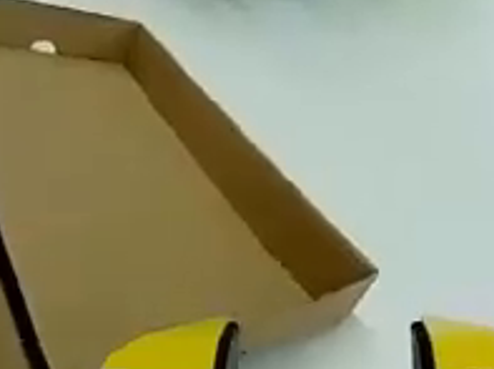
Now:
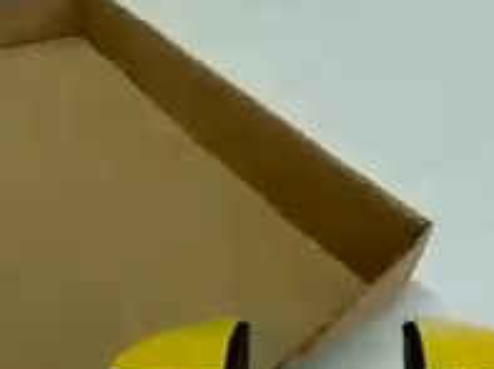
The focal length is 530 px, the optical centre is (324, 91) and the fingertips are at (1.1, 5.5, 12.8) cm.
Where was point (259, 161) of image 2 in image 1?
[252, 199]
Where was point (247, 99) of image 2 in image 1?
[256, 151]
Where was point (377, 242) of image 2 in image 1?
[332, 276]
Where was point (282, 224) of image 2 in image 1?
[259, 250]
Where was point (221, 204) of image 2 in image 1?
[218, 224]
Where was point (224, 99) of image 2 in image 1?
[238, 147]
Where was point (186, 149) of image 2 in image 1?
[196, 178]
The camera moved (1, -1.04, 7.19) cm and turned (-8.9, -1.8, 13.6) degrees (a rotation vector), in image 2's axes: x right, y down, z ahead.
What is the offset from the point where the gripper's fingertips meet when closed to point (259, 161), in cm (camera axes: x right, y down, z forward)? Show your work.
Same point in image 1: (252, 199)
Lens distortion: small
Without the rotation = (252, 199) rotated by (8.9, 1.8, -13.6) degrees = (287, 127)
Disparity in y = 127 - 161 = -34 px
Pixels from centre = 127 - 91 = 36 px
Depth = (focal length * move down - pixels from centre * move ahead) / disparity = (530 * (-1.04) - 36 * 7.19) / (-34) = (-551.2 - 258.84) / (-34) = -810.04 / (-34) = 23.8 cm
Right of the camera = (x - centre x) * depth / focal length = (259 - 324) * 23.8 / 530 = -2.9 cm
Down from the camera = (y - centre y) * depth / focal length = (161 - 91) * 23.8 / 530 = 3.1 cm
Offset = (right, down, depth) - fingertips = (-2.9, 3.1, 23.8) - (1.1, 5.5, 12.8) = (-4.0, -2.4, 11.0) cm
Is that point where the fingertips would close? no
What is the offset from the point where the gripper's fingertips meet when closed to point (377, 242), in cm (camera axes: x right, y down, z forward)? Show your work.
Same point in image 1: (332, 276)
Lens distortion: too large to triangulate
Depth ~ 20.3 cm
Right of the camera ~ 2.1 cm
Down from the camera ~ 6.0 cm
Offset = (right, down, depth) - fingertips = (2.1, 6.0, 20.3) - (1.1, 5.5, 12.8) = (1.0, 0.5, 7.5) cm
Is that point where the fingertips would close? no
